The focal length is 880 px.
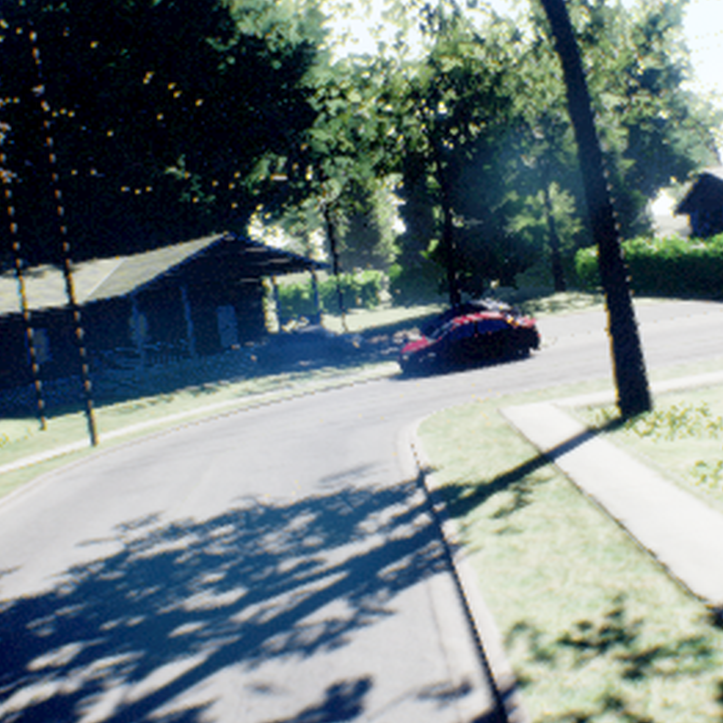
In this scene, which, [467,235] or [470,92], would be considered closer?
[470,92]

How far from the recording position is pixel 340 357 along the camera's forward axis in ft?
129

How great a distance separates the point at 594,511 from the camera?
11.6 m

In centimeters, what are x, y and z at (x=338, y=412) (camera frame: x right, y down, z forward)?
(-53, 131, 2488)

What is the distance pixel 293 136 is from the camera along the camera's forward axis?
73.0 meters

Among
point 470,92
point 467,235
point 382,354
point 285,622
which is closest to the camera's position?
point 285,622

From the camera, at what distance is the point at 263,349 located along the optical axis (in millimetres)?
40564

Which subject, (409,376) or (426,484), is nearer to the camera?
(426,484)

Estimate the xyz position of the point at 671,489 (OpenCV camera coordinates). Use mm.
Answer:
(4281, 1725, 11951)

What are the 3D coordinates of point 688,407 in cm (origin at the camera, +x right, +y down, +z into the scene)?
(668, 89, 1751)

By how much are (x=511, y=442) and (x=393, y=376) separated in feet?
48.0

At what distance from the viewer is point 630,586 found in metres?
9.02

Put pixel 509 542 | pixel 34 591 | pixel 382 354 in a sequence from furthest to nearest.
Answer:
pixel 382 354 > pixel 34 591 > pixel 509 542

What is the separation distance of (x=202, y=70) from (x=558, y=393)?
152 ft

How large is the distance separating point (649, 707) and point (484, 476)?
787 cm

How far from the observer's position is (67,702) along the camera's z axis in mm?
9255

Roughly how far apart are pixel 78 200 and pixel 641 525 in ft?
163

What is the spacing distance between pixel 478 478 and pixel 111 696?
694 centimetres

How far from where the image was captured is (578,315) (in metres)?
43.6

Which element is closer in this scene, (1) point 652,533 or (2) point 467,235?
(1) point 652,533

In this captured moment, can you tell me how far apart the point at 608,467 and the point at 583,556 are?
3.85 metres

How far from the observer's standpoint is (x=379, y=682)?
833cm

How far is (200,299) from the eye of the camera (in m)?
48.0
